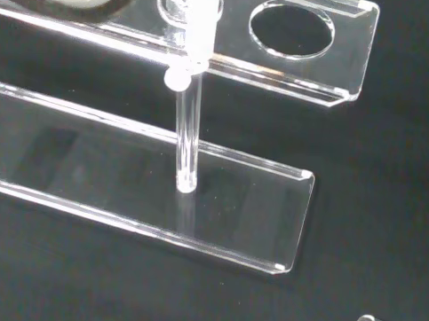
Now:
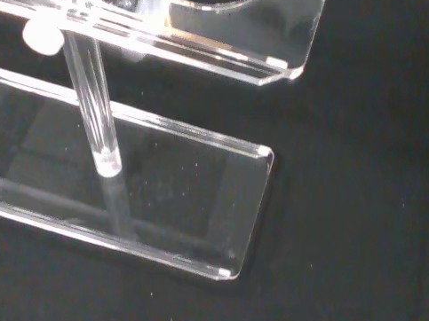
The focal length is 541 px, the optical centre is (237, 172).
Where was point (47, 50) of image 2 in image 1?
[177, 87]
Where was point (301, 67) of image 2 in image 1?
[357, 94]
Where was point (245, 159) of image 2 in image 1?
[291, 181]
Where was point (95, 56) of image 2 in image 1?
[197, 92]
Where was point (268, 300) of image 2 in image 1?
[315, 289]
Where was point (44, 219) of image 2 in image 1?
[137, 224]
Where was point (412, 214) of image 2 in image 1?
[428, 225]
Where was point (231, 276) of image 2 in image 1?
[285, 269]
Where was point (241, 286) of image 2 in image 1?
[292, 278]
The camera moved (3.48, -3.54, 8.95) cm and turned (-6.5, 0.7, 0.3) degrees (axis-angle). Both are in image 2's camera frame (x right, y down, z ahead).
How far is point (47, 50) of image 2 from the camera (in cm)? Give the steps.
In image 1: (177, 87)
Lens distortion: small
Without the rotation = (177, 87) rotated by (6.5, -0.7, -0.3) degrees = (168, 23)
Parallax in x = 168 - 47 = 121 px
Pixels from centre = 168 - 237 = -69 px
Depth = (focal length * move right - pixels from centre * move ahead) / parallax = (541 * 3.48 - (-69) * 8.95) / 121 = (1882.68 - (-617.55)) / 121 = 2500.23 / 121 = 20.7 cm
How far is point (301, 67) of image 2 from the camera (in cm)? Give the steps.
In image 1: (357, 94)
Lens distortion: small
Without the rotation = (357, 94) rotated by (6.5, -0.7, -0.3) degrees = (352, 30)
Parallax in x = 352 - 301 = 51 px
Pixels from centre = 352 - 237 = 115 px
Depth = (focal length * move right - pixels from centre * move ahead) / parallax = (541 * 3.48 - 115 * 8.95) / 51 = (1882.68 - 1029.25) / 51 = 853.43 / 51 = 16.7 cm
